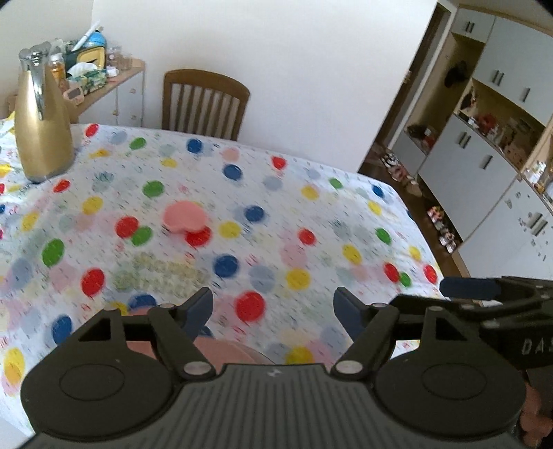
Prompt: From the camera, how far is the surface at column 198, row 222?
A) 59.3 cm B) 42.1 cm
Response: B) 42.1 cm

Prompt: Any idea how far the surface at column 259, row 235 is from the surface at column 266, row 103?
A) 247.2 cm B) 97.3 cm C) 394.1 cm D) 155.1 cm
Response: B) 97.3 cm

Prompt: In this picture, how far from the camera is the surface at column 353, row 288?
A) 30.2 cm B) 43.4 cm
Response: B) 43.4 cm

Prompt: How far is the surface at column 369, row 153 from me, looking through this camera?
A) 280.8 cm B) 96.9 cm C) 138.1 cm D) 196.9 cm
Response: A) 280.8 cm

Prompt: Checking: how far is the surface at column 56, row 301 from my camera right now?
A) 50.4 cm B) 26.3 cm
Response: B) 26.3 cm

